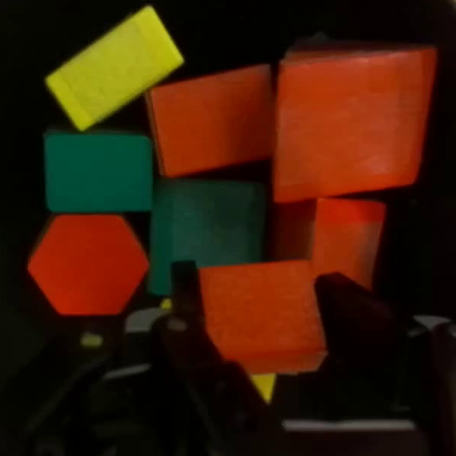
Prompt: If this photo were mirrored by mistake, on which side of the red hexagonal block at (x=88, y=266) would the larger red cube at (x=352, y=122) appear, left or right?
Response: left

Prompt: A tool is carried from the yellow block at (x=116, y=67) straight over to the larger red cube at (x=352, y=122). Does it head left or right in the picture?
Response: right

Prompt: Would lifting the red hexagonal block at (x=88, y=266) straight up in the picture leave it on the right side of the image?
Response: no

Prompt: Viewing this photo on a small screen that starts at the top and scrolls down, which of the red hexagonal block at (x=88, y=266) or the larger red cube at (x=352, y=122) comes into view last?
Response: the red hexagonal block

